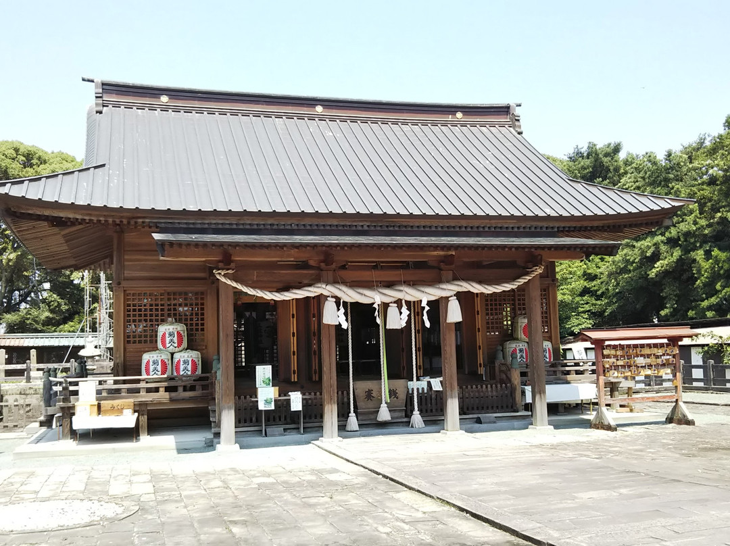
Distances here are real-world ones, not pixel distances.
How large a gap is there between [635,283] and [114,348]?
2952 cm

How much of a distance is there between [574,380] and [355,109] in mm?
9220

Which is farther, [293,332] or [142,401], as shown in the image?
[293,332]

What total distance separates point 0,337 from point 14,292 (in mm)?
7747

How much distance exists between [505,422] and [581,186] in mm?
5981

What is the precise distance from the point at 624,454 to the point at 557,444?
1.37 meters

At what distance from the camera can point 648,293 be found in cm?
3606

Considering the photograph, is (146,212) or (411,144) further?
(411,144)

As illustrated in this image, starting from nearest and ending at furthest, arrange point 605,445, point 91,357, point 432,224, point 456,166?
1. point 605,445
2. point 432,224
3. point 456,166
4. point 91,357

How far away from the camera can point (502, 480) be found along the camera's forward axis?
26.5 ft

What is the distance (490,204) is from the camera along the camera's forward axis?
45.3 ft

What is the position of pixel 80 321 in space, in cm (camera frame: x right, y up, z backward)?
(-1939, -329, -4444)

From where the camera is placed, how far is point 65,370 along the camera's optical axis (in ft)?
96.2

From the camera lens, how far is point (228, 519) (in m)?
6.61

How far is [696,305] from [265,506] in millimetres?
30956

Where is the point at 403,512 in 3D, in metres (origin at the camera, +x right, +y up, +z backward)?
(0.40, -2.46, -6.71)

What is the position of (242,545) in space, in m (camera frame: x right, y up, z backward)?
(-1.07, -2.38, -5.70)

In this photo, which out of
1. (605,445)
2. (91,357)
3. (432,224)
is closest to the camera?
(605,445)

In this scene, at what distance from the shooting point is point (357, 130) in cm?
1752

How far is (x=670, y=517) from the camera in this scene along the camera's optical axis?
6051mm

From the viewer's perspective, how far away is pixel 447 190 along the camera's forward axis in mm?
14422

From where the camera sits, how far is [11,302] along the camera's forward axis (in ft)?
148
